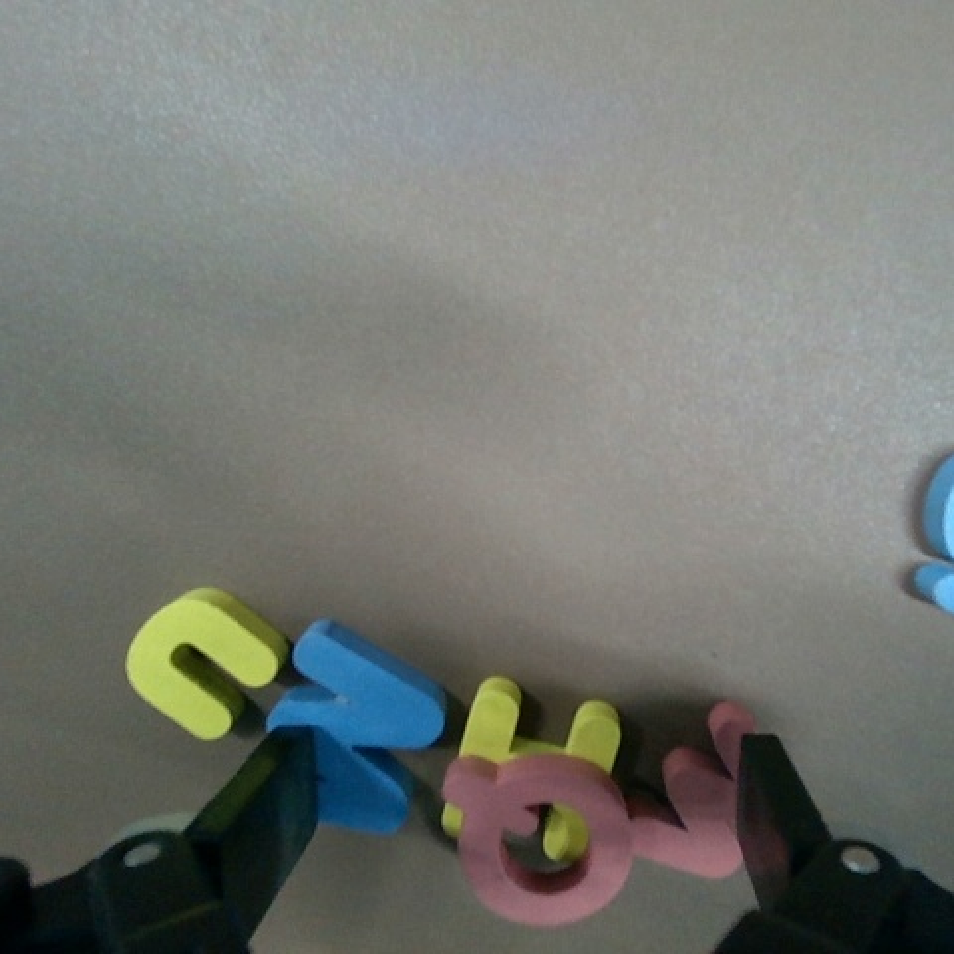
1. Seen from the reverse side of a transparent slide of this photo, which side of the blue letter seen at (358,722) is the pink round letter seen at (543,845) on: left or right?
left
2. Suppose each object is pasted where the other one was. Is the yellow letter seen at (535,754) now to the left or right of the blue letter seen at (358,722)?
left
